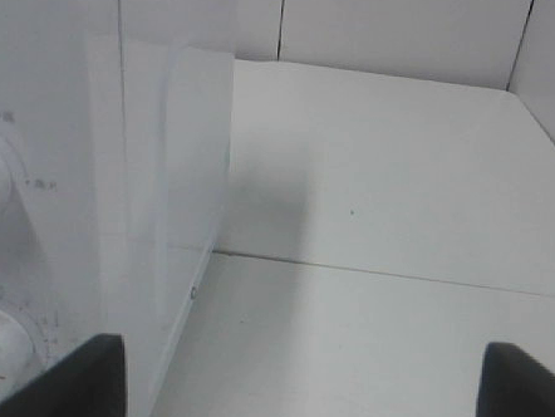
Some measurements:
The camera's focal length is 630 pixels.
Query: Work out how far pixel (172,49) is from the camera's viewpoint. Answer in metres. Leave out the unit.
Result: 0.290
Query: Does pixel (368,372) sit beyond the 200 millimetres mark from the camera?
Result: yep
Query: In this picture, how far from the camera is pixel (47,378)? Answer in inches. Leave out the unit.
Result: 3.8
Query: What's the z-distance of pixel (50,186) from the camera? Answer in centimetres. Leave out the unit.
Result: 21.5
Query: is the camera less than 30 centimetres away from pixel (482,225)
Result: nope
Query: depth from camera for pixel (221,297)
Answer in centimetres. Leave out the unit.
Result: 45.5
